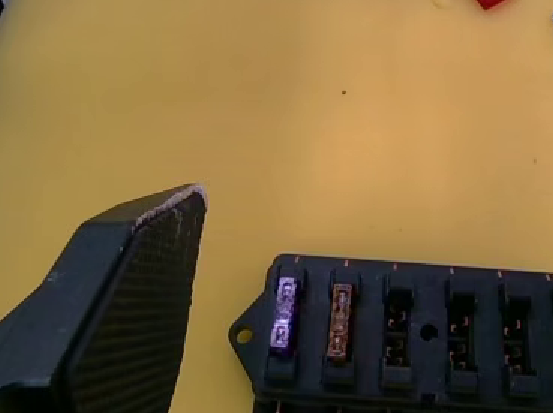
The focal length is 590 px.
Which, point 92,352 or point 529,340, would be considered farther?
point 529,340

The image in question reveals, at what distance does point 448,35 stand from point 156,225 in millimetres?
180

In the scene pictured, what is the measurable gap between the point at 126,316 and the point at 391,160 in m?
0.14

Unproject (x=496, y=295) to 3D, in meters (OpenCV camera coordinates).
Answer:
(0.060, 0.025, 0.156)

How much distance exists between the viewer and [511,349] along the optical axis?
0.500 feet

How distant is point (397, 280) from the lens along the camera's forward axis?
0.515 ft

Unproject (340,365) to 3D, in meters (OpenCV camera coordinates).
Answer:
(0.016, 0.040, 0.151)

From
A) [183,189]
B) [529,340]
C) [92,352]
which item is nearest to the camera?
[92,352]

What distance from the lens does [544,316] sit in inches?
6.01

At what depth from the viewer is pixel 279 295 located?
157mm

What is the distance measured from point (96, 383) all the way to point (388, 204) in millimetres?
143

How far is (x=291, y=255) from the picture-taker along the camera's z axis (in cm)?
17.8

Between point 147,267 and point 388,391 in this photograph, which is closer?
point 147,267

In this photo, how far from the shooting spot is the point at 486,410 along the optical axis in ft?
0.48

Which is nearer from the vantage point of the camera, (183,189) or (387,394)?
(183,189)

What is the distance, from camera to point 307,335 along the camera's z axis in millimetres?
157

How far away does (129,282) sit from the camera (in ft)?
0.24

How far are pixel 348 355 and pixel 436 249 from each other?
0.181 ft

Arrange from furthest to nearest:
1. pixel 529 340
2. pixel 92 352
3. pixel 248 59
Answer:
pixel 248 59
pixel 529 340
pixel 92 352

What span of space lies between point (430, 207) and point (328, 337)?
6.5 cm

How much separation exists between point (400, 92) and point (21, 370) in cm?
17.8

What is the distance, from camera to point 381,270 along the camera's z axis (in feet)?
0.55

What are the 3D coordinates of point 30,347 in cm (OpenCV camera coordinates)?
(-2.4, 1.4, 6.3)
